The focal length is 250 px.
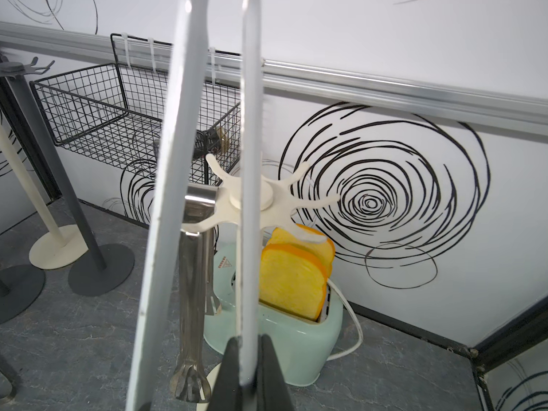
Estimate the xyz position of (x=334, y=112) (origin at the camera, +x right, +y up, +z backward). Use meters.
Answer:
(0.091, 0.134, -0.392)

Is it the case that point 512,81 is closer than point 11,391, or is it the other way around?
point 512,81

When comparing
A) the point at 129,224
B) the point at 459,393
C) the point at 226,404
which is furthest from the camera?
the point at 129,224

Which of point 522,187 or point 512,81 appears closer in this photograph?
point 512,81

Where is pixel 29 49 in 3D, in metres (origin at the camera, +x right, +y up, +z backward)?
(-0.550, 0.327, -0.496)

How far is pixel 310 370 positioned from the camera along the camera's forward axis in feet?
1.270

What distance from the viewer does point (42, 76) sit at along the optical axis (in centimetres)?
53.0

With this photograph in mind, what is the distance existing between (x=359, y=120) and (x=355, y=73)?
73 millimetres

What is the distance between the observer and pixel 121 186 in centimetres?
64.7

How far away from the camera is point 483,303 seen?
1.615 feet

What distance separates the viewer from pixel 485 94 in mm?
308

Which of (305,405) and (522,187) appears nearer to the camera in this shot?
(522,187)

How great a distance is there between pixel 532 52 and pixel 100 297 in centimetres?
75.9

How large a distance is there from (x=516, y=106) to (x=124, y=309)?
0.678 meters

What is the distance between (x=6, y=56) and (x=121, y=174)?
358 millimetres

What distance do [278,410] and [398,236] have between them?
1.548 ft

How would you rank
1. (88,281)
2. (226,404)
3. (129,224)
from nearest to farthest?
(226,404), (88,281), (129,224)

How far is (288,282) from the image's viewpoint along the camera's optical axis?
35.2 cm

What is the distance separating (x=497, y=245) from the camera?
0.427m

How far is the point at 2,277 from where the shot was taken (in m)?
0.478

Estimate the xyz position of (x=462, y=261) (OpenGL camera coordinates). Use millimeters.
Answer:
(324, -92, -462)

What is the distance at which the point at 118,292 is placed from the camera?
50.3 centimetres

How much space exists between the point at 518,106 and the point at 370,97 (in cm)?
14.9
